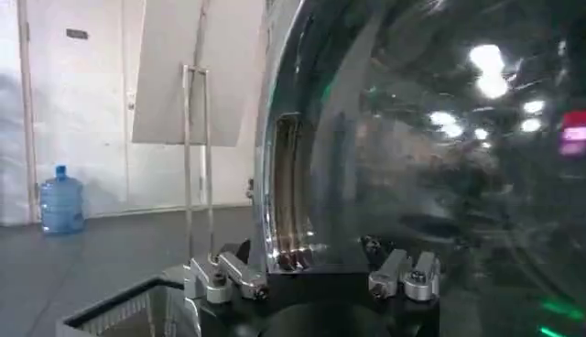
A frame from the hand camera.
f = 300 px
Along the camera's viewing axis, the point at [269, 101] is 386 mm out.
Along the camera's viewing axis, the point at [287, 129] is 406 mm out.
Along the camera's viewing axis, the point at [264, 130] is 405 mm out.
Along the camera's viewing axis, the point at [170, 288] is 862 mm out.
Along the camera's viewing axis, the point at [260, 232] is 422 mm out.
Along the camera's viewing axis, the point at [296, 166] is 426 mm out.
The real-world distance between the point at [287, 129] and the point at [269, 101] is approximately 45 mm.
